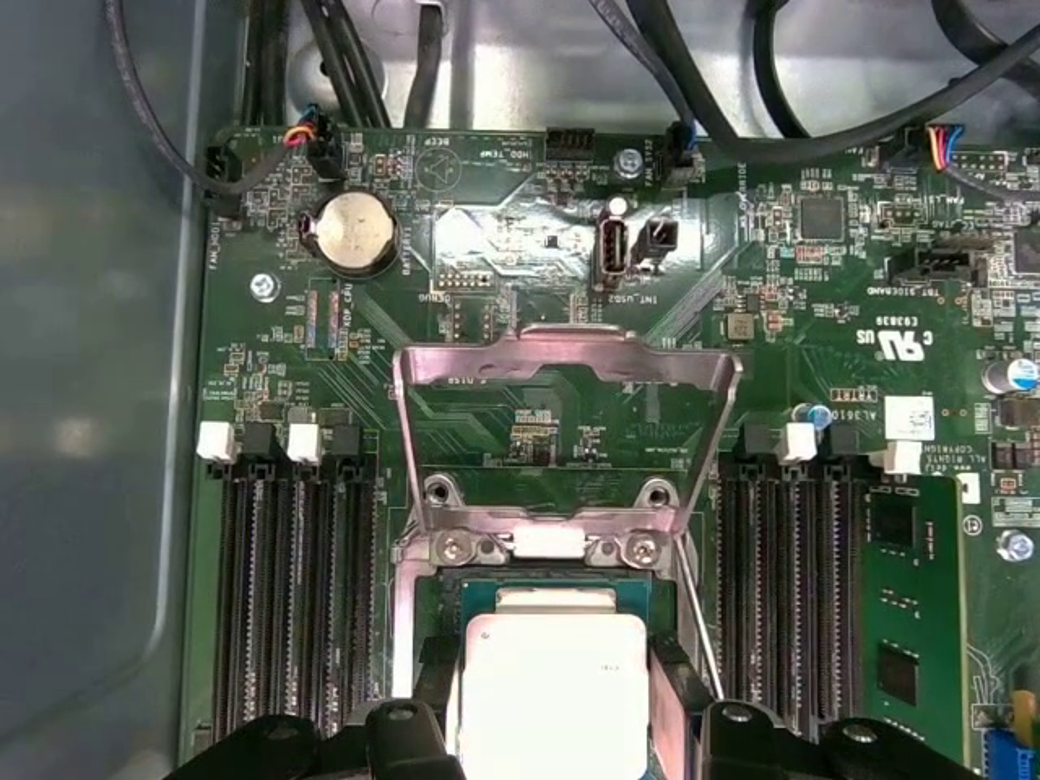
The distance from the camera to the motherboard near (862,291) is 16.9 centimeters.
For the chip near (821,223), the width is 1.2 centimeters.
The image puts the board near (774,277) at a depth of 16.9 centimeters.
